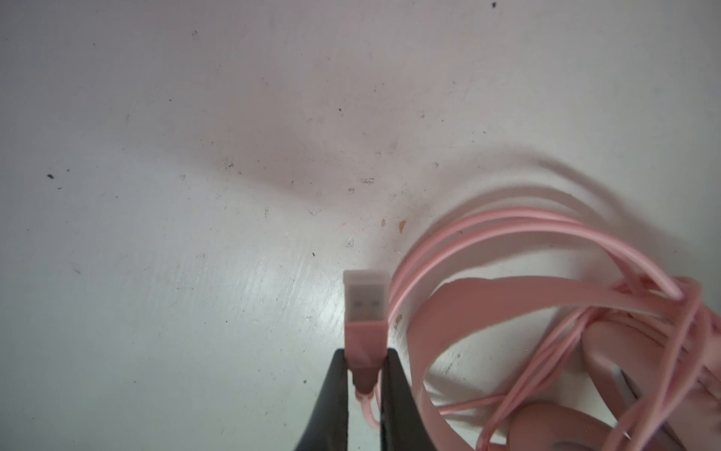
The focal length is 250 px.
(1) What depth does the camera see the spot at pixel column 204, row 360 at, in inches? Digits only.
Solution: 6.6
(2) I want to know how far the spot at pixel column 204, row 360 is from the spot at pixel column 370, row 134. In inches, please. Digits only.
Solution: 6.9
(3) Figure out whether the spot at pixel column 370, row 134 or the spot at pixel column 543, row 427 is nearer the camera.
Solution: spot at pixel column 370, row 134
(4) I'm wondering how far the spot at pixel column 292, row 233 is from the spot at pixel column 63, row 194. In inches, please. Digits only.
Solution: 4.9
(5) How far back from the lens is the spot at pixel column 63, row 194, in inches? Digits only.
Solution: 5.5
